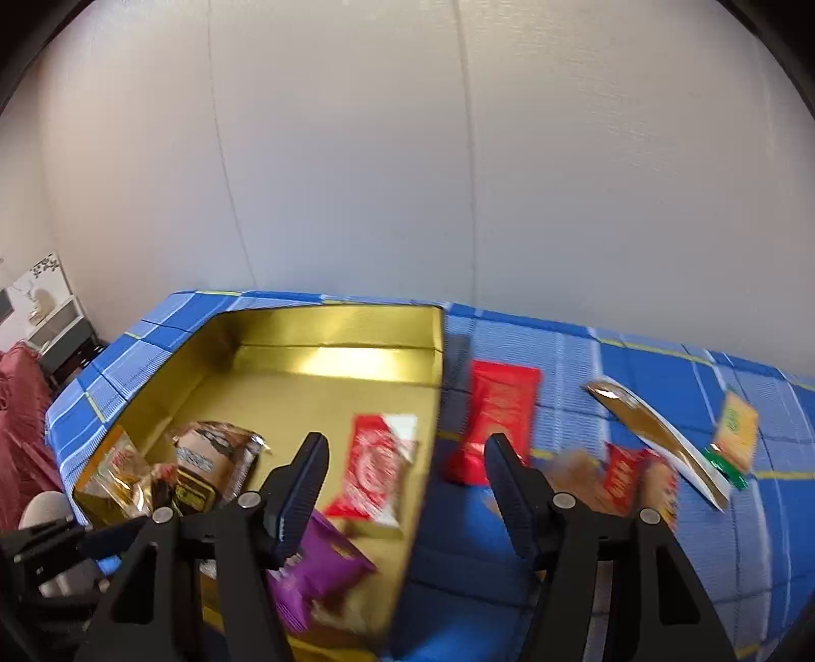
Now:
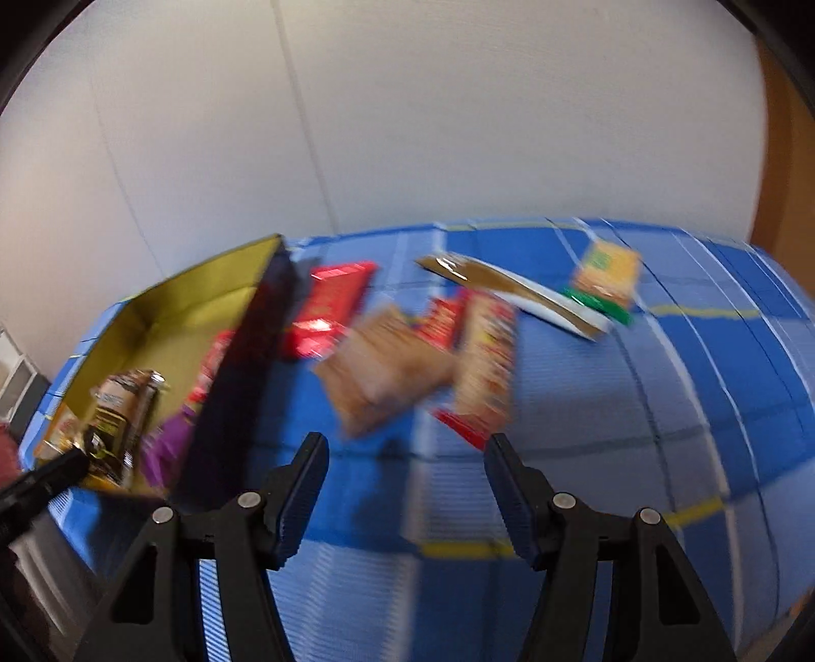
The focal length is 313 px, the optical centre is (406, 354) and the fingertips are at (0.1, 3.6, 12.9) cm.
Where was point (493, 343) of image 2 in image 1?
[669, 520]
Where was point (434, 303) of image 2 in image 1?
[612, 452]
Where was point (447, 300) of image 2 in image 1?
[627, 455]
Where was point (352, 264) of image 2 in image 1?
[517, 365]
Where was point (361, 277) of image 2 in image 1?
[531, 390]
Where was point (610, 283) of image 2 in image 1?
[738, 449]
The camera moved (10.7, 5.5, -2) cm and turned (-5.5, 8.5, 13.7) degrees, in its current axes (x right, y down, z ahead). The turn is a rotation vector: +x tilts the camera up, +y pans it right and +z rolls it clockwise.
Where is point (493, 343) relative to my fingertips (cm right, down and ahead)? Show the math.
Same point in image 1: (669, 520)
Lens distortion: too large to triangulate
Depth by eye ≈ 16.5 cm
Right of the camera = (x − centre x) × depth ÷ focal length = (493 − 406) × 16.5 ÷ 313 = 4.6 cm
Down from the camera = (y − centre y) × depth ÷ focal length = (343 − 354) × 16.5 ÷ 313 = -0.6 cm
From the fingertips = (right, down, depth) − fingertips = (4.6, -0.6, 16.5) − (0.1, 3.6, 12.9) = (4.5, -4.2, 3.6) cm
Between the fingers? no
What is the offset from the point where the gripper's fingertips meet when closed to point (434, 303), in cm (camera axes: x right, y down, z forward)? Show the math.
Same point in image 1: (612, 452)
Lens distortion: too large to triangulate
Depth by eye ≈ 21.4 cm
Right of the camera = (x − centre x) × depth ÷ focal length = (434 − 406) × 21.4 ÷ 313 = 1.9 cm
Down from the camera = (y − centre y) × depth ÷ focal length = (303 − 354) × 21.4 ÷ 313 = -3.5 cm
From the fingertips = (right, down, depth) − fingertips = (1.9, -3.5, 21.4) − (0.1, 3.6, 12.9) = (1.8, -7.1, 8.5) cm
Between the fingers? no
